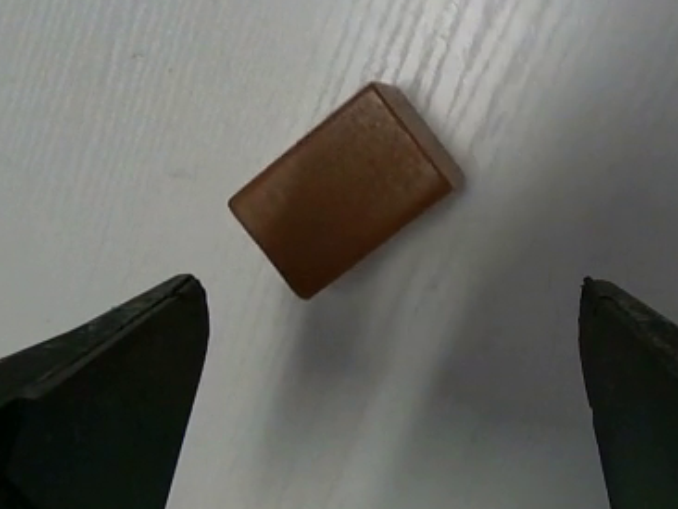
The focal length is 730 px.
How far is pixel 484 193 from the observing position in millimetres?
182

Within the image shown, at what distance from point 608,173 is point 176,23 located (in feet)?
0.389

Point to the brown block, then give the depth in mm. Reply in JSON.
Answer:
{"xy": [343, 189], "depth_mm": 161}

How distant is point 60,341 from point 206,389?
0.344 ft

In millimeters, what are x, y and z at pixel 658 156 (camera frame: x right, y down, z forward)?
(78, -24, 170)

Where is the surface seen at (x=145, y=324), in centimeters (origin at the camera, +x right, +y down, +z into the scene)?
(-3.1, 1.1, 12.2)

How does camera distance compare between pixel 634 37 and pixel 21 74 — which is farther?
pixel 21 74

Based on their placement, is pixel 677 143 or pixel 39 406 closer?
pixel 39 406

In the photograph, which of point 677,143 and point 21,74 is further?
point 21,74

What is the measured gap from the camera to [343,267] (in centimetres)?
16.5

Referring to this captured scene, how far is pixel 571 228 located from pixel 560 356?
34 mm

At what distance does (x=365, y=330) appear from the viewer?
0.648 feet

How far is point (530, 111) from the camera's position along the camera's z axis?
176 mm

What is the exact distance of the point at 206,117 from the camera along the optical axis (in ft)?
0.646

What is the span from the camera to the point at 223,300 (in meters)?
0.206

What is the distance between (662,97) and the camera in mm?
167

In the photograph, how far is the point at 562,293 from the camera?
0.599 ft

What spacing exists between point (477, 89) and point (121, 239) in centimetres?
10.7
